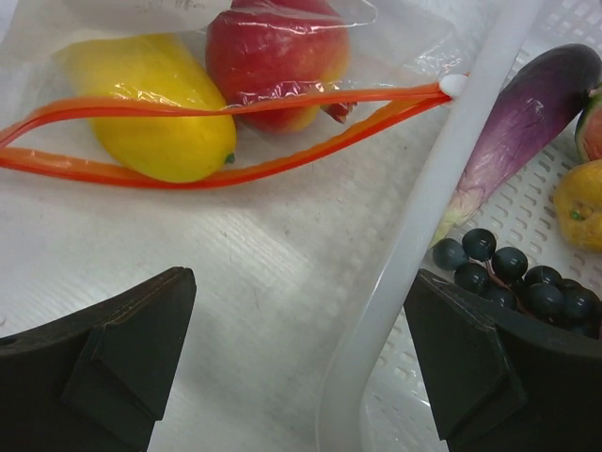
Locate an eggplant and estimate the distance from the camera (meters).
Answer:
(527, 122), 0.207 meters

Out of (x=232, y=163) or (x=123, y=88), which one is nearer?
(x=123, y=88)

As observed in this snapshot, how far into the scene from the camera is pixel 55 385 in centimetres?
6.7

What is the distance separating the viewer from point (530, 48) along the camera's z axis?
28.0 centimetres

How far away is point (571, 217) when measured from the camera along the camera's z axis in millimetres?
220

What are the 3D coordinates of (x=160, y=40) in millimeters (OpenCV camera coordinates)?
(-68, -90, 179)

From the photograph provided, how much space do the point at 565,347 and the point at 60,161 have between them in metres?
0.240

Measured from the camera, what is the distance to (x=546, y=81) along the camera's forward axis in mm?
214

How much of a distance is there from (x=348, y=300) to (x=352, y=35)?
0.182 meters

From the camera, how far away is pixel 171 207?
0.706 ft

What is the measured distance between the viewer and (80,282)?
0.200m

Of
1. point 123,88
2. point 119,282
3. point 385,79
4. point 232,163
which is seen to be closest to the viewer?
point 123,88

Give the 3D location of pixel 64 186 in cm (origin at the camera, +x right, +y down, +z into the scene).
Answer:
(-13.3, -2.1, 20.9)

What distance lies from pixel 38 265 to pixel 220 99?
5.24 inches

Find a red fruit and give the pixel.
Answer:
[273, 56]

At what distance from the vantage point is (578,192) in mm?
215

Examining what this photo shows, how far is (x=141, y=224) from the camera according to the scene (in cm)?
21.1

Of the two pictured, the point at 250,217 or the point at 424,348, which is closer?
the point at 424,348

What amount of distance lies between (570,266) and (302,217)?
17.2 cm
